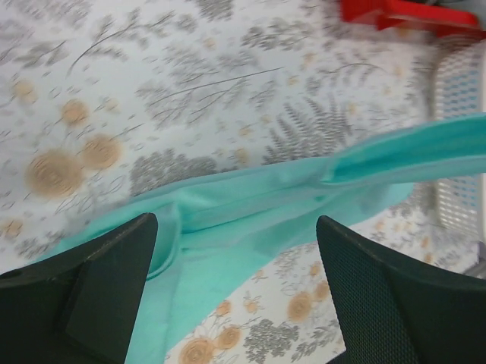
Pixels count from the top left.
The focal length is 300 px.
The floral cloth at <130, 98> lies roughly eighteen centimetres from the fingertips.
